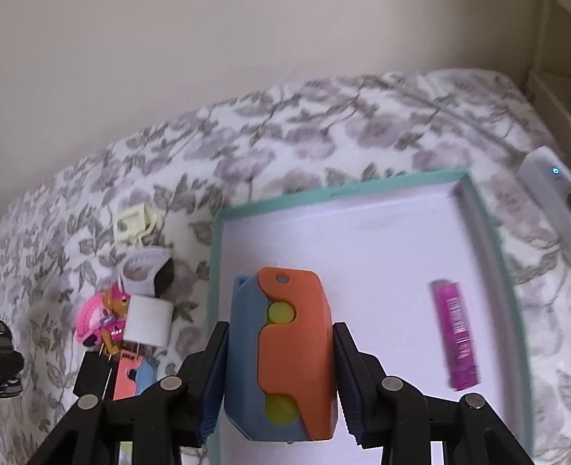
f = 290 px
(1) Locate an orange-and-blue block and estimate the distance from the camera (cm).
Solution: (283,354), 9.5 cm
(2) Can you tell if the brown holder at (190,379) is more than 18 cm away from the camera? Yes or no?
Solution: not found
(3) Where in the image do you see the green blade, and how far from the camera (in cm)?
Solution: not in this picture
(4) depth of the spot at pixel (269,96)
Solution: approximately 37.6 cm
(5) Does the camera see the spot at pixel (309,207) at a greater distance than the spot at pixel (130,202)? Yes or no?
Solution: no
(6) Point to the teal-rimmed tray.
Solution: (218,298)
